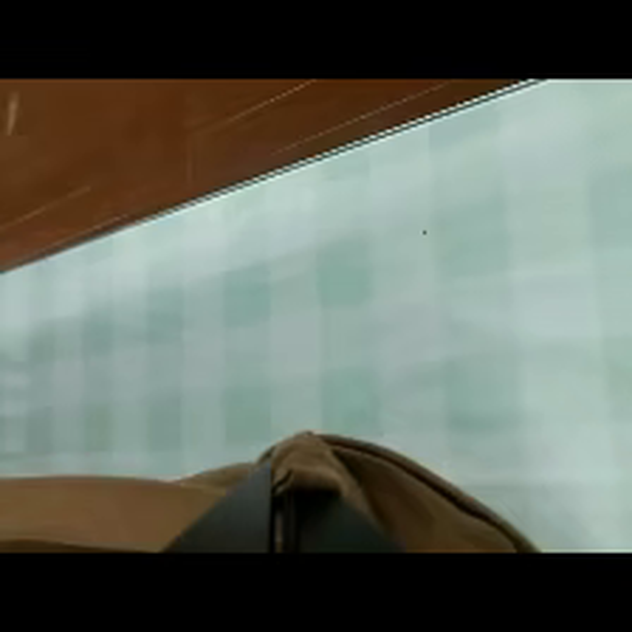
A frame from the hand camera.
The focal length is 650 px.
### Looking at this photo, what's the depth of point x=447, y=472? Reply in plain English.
It's 338 millimetres away.

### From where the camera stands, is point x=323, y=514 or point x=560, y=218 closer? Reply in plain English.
Point x=323, y=514.

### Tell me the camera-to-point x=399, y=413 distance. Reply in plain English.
I'd say 360 millimetres.

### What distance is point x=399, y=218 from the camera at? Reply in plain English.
Depth: 370 millimetres.

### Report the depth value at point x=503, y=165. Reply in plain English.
About 337 millimetres from the camera.

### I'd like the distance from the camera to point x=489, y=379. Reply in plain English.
Depth: 332 millimetres.

